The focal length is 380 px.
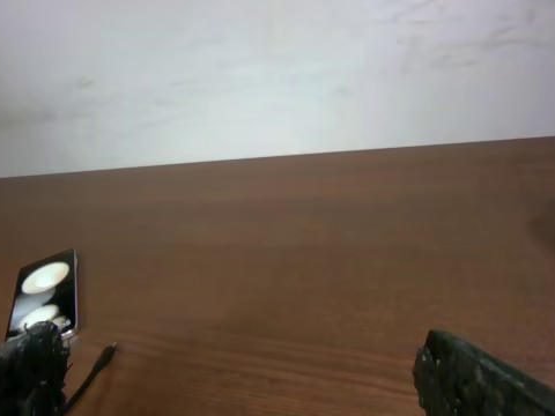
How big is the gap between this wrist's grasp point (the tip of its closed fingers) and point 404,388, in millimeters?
210

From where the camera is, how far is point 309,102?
1.944 feet

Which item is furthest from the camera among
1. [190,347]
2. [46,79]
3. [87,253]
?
[46,79]

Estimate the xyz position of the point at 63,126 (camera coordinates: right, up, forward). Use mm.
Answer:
(-430, 163, 715)

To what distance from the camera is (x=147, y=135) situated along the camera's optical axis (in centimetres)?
68.5

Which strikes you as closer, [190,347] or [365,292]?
[190,347]

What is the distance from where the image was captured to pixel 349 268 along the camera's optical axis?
375mm

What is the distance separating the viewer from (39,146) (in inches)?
29.69

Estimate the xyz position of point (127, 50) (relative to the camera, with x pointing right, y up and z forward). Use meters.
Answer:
(-0.251, 0.265, 0.606)

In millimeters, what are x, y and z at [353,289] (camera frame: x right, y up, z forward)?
(68, -75, 350)

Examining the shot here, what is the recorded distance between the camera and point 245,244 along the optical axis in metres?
0.440

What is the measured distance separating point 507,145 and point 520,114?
4.3 centimetres

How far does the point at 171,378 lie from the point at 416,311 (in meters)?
0.205

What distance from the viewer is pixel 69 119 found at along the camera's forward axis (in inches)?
27.69

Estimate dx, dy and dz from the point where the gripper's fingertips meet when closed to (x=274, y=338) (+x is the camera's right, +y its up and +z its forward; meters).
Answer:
(0.006, -0.074, 0.220)

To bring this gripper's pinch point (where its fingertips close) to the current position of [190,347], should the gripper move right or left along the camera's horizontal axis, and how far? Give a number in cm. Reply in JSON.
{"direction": "left", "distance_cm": 6.7}

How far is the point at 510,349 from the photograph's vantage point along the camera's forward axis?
0.903 feet

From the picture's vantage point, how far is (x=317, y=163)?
601 mm

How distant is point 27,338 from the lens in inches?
3.01

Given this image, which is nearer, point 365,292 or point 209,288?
point 365,292

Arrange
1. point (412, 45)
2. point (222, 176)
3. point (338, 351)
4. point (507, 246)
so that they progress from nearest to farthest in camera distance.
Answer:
point (338, 351), point (507, 246), point (412, 45), point (222, 176)

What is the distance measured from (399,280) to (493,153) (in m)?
0.293

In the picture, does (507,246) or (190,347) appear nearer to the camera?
(190,347)

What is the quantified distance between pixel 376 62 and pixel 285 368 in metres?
0.437

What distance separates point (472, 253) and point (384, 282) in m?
0.090

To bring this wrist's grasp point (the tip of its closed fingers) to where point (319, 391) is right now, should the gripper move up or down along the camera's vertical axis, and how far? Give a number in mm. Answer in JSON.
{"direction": "down", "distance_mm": 95}

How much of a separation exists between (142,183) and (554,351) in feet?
1.940
